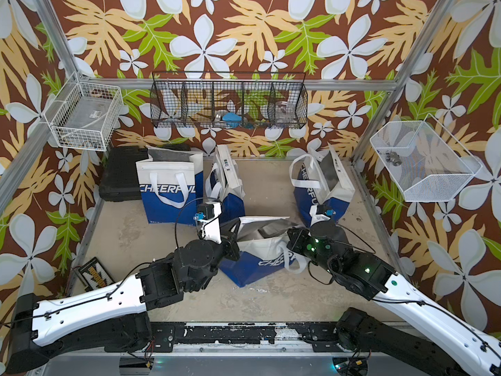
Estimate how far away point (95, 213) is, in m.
1.096
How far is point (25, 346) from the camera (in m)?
0.394
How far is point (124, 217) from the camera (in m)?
1.028
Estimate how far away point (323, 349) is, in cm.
73.9
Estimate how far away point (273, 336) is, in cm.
76.5
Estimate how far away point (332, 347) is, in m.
0.741
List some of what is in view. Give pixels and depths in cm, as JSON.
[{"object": "white wire basket", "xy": [85, 121], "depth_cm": 85.8}, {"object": "black base rail", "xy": [164, 337], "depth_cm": 75.7}]
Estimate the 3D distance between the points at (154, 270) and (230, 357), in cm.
43.7
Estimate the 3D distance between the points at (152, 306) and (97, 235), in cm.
61.2
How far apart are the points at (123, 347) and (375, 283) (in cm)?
60.8
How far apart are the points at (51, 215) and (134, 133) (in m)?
0.500
